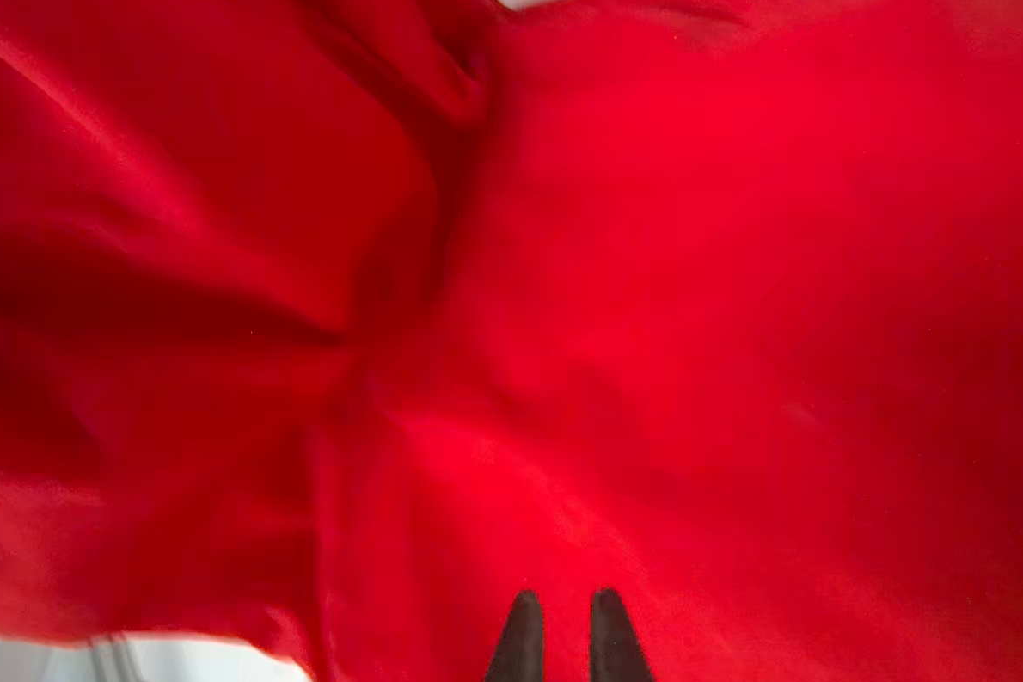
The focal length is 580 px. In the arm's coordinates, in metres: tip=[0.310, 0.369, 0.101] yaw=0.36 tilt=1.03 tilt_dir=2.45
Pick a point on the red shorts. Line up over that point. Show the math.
Red shorts: pixel (813, 226)
Spot straight below the gripper: (757, 580)
Offset right in the picture ≈ 0.029 m
Offset up in the picture ≈ 0.088 m
Picture right, in the arm's axes = (cos(yaw), sin(yaw)) = (cos(0.36), sin(0.36)) = (0.936, 0.352)
Picture up, in the arm's axes = (-sin(yaw), cos(yaw)) = (-0.352, 0.936)
Move = offset right · picture right + offset up · picture up = 0.029 · (0.936, 0.352) + 0.088 · (-0.352, 0.936) = (-0.004, 0.093) m
Goal = tip + move = (0.310, 0.369) + (-0.004, 0.093) = (0.306, 0.462) m
Distance to move = √((-0.004)² + 0.093²) = 0.093 m
Lined up already (within 0.02 m)? 0.093 ≥ 0.02, so no
